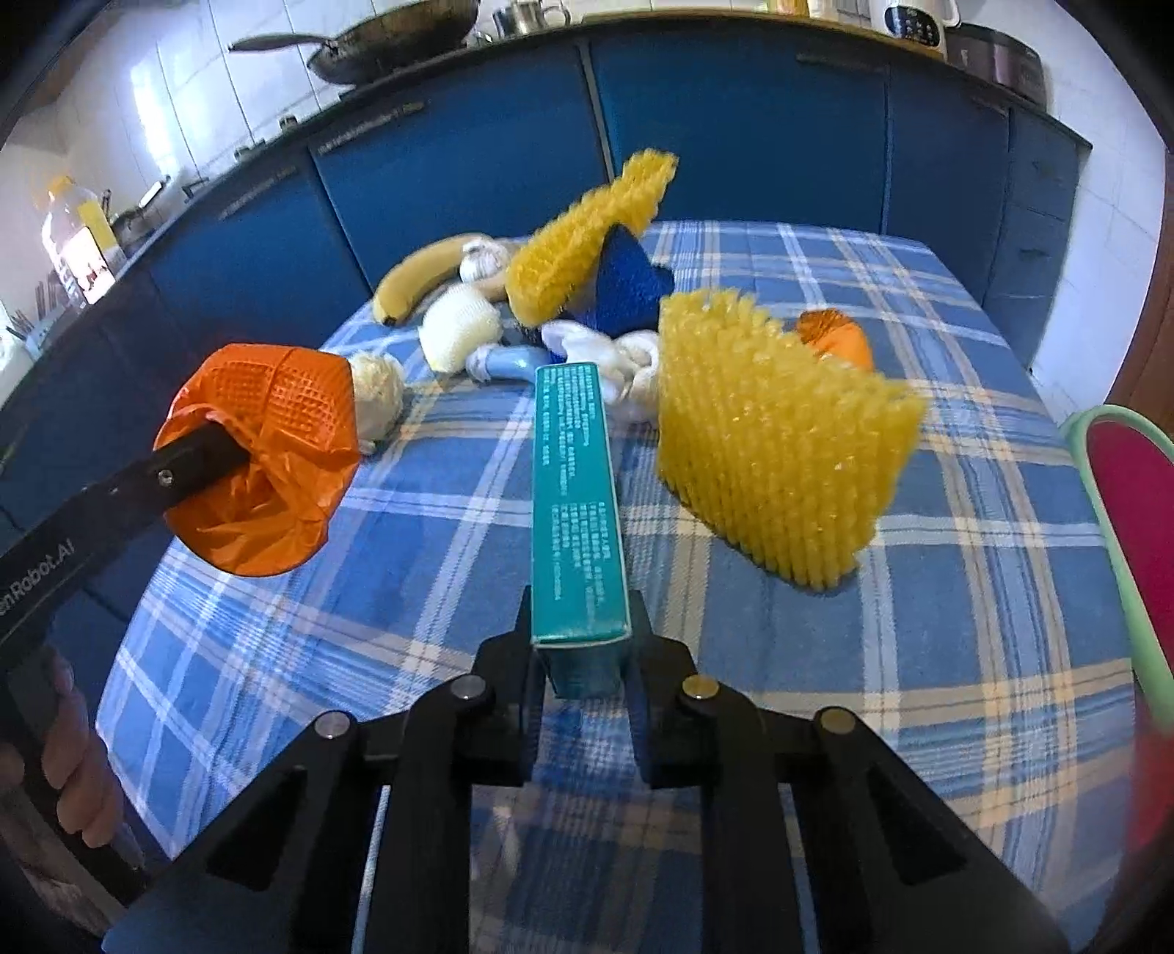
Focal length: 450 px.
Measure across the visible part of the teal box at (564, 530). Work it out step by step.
Actual span ≈ 1.8 cm
Opposite edges: (533, 530), (618, 530)
Span in the image = 618 - 533 = 85 px
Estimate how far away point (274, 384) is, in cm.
12.4
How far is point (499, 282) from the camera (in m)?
0.30
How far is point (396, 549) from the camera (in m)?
0.18
